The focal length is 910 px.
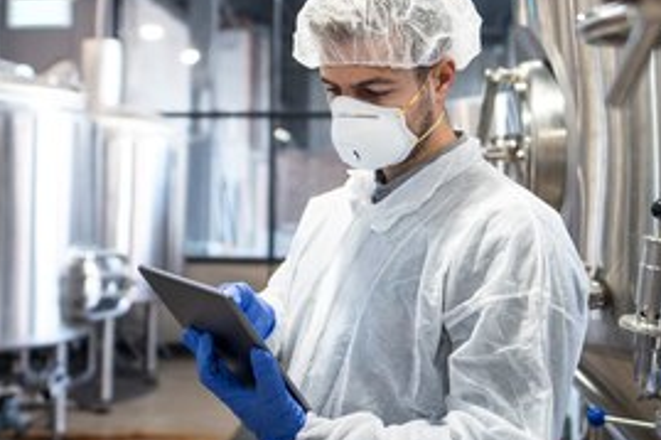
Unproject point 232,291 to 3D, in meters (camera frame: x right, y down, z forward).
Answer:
(-0.14, 0.10, 1.33)

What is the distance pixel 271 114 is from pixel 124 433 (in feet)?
8.30

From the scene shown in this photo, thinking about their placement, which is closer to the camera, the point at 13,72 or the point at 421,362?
the point at 421,362

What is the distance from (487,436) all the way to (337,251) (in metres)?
0.37

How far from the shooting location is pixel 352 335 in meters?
1.15

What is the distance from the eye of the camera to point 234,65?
8.46 m

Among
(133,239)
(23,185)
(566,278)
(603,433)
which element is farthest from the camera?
(133,239)

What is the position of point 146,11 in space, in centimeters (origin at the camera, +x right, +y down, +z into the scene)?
(-158, -179, 768)

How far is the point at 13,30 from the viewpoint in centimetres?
564

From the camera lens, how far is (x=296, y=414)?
102 centimetres

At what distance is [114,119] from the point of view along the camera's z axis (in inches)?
186

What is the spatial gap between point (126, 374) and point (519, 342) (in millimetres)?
4826

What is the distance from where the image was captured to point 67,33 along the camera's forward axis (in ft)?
18.6

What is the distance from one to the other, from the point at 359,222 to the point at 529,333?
0.31 meters

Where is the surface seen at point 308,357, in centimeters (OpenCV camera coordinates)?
(-3, 18, 121)

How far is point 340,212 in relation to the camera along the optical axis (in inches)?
53.2

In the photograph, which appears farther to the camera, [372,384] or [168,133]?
[168,133]

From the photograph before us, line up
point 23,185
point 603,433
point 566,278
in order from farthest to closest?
point 23,185, point 603,433, point 566,278

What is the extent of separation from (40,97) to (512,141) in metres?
2.11

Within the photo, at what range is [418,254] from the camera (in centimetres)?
114

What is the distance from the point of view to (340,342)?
3.81ft

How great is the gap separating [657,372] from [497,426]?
0.63 feet
